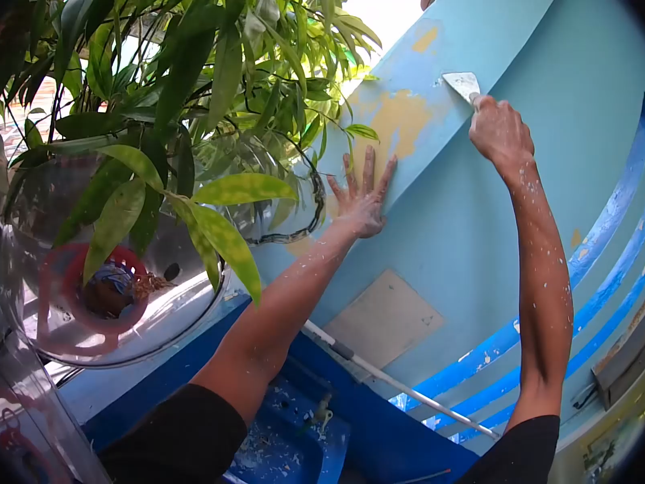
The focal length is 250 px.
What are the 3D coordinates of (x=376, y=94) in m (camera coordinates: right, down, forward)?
(0.108, -0.288, 0.418)

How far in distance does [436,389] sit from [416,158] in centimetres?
74.2

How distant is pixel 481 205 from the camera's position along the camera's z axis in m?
0.47

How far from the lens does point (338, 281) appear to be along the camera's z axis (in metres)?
0.66

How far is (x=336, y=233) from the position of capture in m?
0.37

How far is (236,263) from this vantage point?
102mm

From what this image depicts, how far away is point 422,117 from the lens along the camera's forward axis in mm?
404

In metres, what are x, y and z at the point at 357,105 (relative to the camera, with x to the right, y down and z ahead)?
(0.070, -0.270, 0.435)

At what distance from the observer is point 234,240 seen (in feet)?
0.35

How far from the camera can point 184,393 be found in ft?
0.53

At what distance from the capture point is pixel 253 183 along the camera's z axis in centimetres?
12.4

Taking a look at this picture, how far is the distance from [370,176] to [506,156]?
0.27m

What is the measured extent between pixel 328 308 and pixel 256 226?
55.3 centimetres

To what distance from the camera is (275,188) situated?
0.13 meters

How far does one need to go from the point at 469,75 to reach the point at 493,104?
0.19 meters

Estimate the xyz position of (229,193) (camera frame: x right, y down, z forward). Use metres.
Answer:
(-0.047, -0.024, 0.116)
